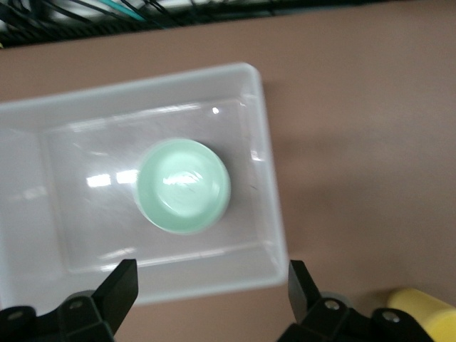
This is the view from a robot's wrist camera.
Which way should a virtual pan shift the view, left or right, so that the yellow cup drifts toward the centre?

right

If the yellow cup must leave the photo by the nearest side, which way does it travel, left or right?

right

